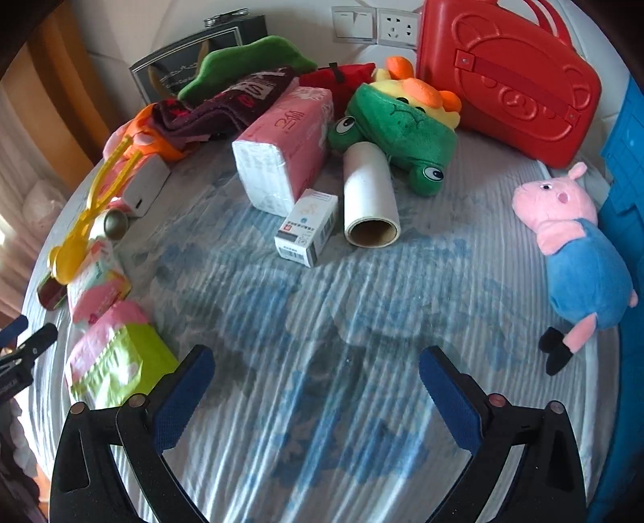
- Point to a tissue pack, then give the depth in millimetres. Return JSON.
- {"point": [285, 148], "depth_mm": 169}
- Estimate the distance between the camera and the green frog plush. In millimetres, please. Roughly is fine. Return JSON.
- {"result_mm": 189}
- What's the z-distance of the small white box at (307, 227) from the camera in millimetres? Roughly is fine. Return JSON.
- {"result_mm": 195}
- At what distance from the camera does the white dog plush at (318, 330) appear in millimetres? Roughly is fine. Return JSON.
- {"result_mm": null}
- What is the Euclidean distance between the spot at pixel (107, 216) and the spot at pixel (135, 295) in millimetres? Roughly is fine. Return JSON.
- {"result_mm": 117}
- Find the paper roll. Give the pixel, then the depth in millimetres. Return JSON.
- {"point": [370, 197], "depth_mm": 186}
